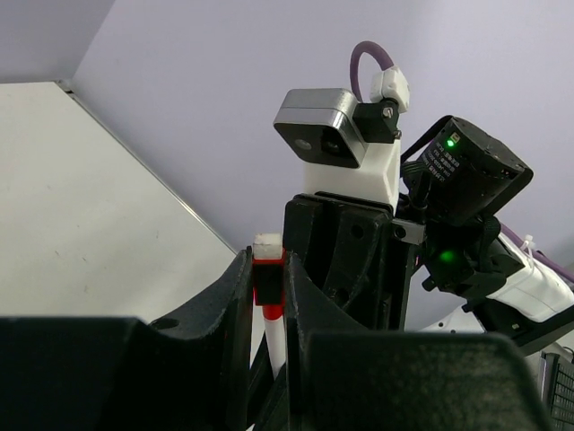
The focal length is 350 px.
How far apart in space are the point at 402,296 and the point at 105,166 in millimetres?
625

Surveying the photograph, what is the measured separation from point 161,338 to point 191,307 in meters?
0.05

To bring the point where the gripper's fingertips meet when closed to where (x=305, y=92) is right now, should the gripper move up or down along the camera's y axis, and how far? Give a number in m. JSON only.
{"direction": "up", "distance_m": 0.083}

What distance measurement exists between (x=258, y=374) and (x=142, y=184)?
610 mm

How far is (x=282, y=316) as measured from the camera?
0.16 m

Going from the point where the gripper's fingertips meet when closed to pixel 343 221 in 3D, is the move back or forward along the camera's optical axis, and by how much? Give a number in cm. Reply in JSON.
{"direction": "forward", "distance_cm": 3.1}

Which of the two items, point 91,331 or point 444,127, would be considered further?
point 444,127

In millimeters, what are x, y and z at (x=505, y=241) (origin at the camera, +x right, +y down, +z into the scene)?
(193, 20, 306)

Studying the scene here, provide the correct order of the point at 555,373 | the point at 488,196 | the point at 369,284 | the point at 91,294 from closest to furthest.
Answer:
the point at 369,284, the point at 488,196, the point at 91,294, the point at 555,373

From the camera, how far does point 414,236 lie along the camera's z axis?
18.1 cm

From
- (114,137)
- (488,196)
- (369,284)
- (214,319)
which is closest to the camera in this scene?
(214,319)

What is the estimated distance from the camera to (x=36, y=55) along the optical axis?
0.62 metres

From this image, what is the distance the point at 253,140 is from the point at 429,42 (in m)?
0.37

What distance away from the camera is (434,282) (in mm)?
289

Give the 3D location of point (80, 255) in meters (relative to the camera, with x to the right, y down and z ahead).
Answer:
(-0.296, 0.054, 0.501)

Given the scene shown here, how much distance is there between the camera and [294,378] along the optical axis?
0.05 meters

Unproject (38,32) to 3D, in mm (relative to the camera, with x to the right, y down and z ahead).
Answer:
(-421, -314, 590)

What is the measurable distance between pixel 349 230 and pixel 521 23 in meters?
0.62

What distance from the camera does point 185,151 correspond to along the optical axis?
0.77m

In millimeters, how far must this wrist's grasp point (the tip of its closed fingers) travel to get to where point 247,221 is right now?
664

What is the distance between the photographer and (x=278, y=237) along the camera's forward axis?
0.466 feet

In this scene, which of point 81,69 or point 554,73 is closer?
point 554,73

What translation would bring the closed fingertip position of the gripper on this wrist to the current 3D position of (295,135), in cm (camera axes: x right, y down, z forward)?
(1.1, -6.2, 3.9)

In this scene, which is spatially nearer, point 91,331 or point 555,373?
point 91,331

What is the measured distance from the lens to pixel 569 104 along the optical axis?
604 mm

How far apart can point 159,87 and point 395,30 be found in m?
0.47

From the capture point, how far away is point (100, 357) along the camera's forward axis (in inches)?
1.26
